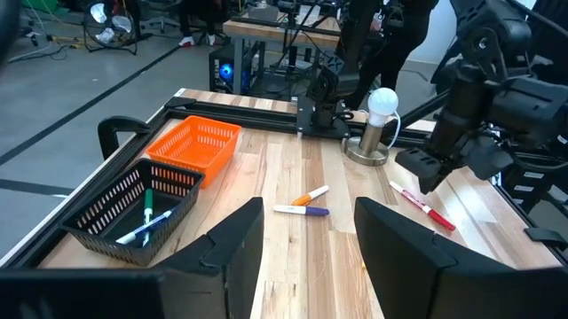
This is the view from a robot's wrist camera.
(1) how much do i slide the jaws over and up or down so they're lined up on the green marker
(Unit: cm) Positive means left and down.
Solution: (20.9, 15.4)
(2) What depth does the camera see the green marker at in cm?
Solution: 41.3
